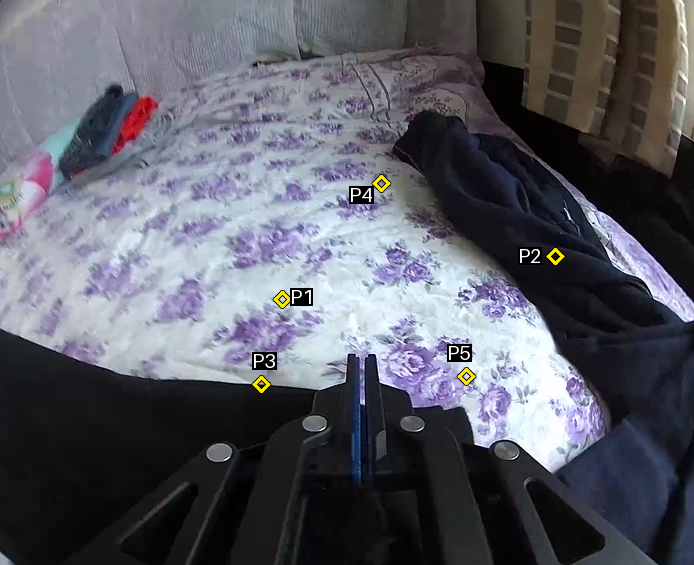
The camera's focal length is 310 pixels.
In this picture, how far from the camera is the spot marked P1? 19.5 centimeters
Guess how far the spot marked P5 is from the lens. 14.6 centimeters
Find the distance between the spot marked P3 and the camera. 14.8 centimeters
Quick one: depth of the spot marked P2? 17.1 centimeters
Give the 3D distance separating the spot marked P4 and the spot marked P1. 19.2 centimeters
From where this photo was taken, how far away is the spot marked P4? 32.1 centimeters
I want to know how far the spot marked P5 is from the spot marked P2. 10.7 centimeters
